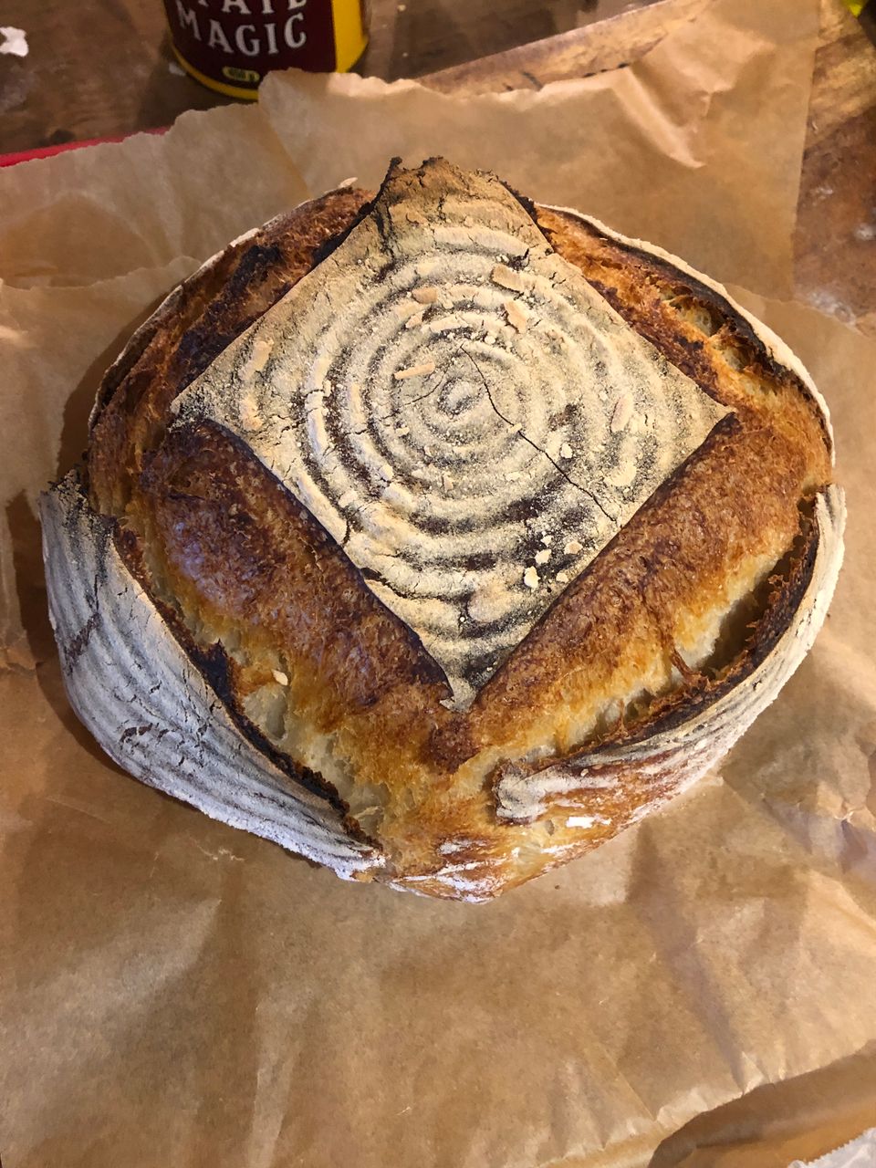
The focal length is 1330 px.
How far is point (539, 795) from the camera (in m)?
0.395
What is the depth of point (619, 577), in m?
0.393
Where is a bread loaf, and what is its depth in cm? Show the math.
Position in the image: (439, 533)
Edge pixels: (54, 609), (830, 457)
Apparent size = √((830 − 54)² + (609 − 457)²) = 791 px
Actual size ≈ 24.0 cm
Distance from the camera = focal length × actual size / apparent size = 1330 × 24.0 / 791 = 40.4 cm
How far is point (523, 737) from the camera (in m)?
0.394
